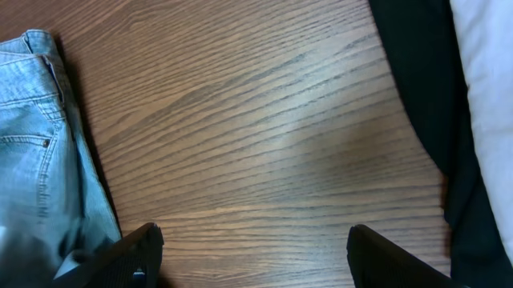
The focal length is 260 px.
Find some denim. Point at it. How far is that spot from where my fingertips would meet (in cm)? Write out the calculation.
Where the fingertips would meet: pixel (253, 238), depth ~ 9.5 cm
Denim: pixel (58, 220), depth ~ 29.9 cm
Forward = object depth - fingertip depth = 29.9 - 9.5 = 20.4 cm
Right of the fingertips ~ -22.7 cm
Down from the fingertips ~ 5.6 cm
Straight-line distance = sqrt(forward**2 + right**2 + down**2) = sqrt(20.4**2 + (-22.7)**2 + 5.6**2) = 31.0 cm
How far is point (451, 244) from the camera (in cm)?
20.3
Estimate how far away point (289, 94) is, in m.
0.22
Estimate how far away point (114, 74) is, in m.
0.28
